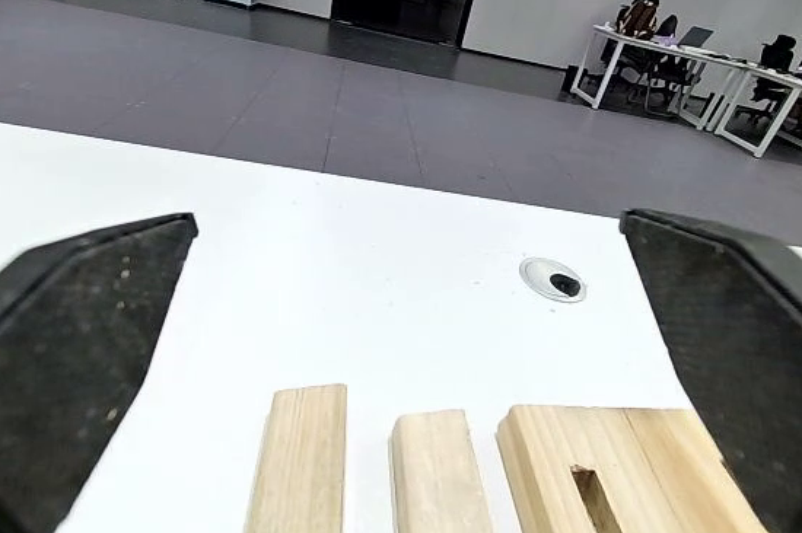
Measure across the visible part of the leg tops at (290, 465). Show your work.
Actual size ≈ 3.9 cm
Opposite edges: (257, 464), (344, 467)
Size in pixels = √((344 − 257)² + (467 − 464)²) = 87 px
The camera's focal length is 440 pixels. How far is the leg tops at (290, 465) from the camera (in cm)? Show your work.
Distance from the camera = focal length × actual size / size in pixels = 440 × 3.9 / 87 = 19.7 cm
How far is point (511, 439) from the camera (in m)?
0.240
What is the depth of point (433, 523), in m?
0.192
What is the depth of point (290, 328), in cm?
29.4
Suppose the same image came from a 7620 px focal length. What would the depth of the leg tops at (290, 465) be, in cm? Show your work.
Distance from the camera = focal length × actual size / size in pixels = 7620 × 3.9 / 87 = 341.6 cm
